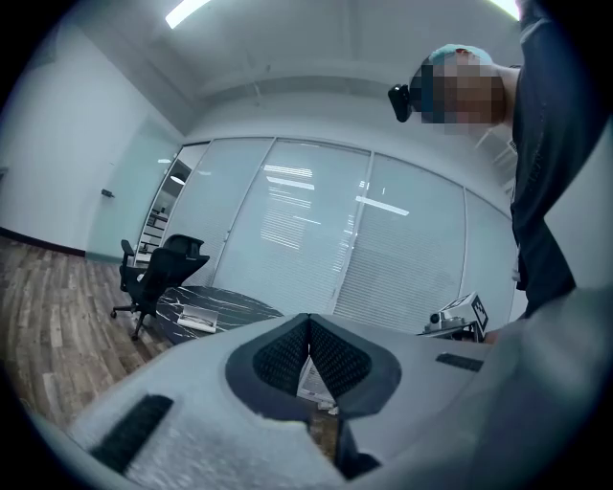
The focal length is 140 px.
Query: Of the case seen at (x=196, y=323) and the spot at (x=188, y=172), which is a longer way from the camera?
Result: the spot at (x=188, y=172)
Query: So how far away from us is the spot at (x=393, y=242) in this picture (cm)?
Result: 105.2 cm
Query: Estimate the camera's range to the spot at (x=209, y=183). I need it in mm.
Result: 1484 mm
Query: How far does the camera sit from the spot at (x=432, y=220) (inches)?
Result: 40.7 in
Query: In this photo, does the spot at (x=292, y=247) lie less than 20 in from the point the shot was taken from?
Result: no
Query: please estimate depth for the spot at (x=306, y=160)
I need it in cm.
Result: 133.9 cm
